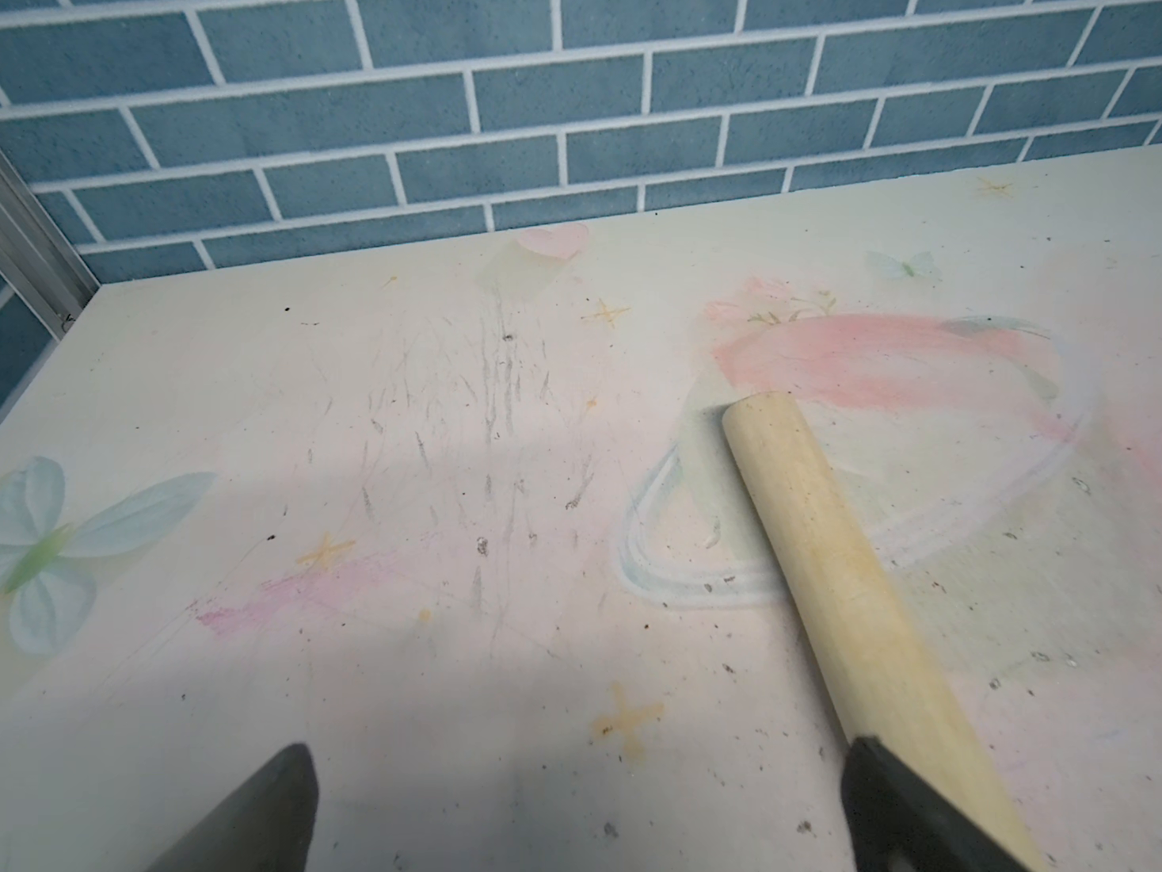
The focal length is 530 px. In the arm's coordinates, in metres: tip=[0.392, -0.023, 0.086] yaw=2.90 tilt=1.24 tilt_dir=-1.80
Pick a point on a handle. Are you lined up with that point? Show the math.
Handle: pixel (823, 564)
Going straight down, the gripper lands at: (586, 841)
Offset right in the image ≈ 0.084 m
Offset up in the image ≈ 0.071 m
Image right, in the arm's axes = (cos(yaw), sin(yaw)) = (cos(2.90), sin(2.90)) = (-0.971, 0.239)
Image up, in the arm's axes = (-sin(yaw), cos(yaw)) = (-0.239, -0.971)
Move = offset right × image right + offset up × image up = 0.084 × (-0.971, 0.239) + 0.071 × (-0.239, -0.971) = (-0.099, -0.049) m
Goal = tip + move = (0.392, -0.023) + (-0.099, -0.049) = (0.293, -0.072) m
Length of the move = √((-0.099)² + (-0.049)²) = 0.110 m
Lined up (within 0.02 m)? 0.110 ≥ 0.02, so no
